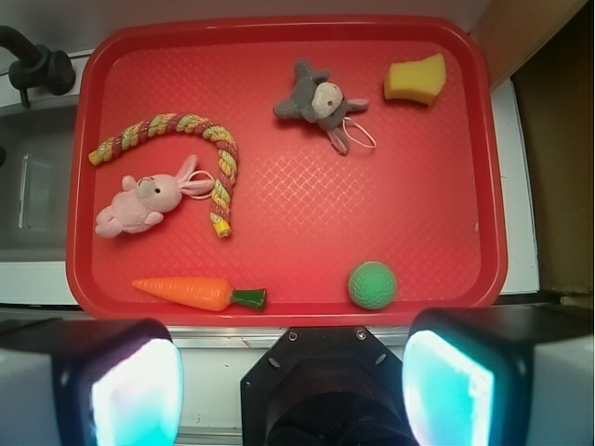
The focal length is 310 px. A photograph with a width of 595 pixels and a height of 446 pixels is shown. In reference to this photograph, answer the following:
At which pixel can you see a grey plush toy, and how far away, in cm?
(317, 101), 27.9 cm

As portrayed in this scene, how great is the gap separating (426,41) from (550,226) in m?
0.226

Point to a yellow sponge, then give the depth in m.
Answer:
[416, 78], 0.281 m

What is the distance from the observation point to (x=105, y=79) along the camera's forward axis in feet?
1.050

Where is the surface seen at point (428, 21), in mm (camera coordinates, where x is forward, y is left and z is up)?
(299, -150, 213)

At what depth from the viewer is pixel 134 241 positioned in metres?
0.299

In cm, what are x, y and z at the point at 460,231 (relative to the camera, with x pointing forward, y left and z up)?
(29.0, -17.2, -0.4)

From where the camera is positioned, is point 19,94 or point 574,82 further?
point 19,94

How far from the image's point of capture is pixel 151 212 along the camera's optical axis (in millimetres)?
279

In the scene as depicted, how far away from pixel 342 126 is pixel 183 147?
159mm

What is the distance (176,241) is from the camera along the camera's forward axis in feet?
0.976

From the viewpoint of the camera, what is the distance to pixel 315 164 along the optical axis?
0.301 metres

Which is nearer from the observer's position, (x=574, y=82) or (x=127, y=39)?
(x=574, y=82)

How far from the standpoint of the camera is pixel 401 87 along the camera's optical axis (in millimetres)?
283

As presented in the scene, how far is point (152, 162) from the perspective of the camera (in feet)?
1.004

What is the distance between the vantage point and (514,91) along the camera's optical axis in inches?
11.96

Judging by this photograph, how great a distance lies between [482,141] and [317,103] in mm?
166

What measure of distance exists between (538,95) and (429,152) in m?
0.122
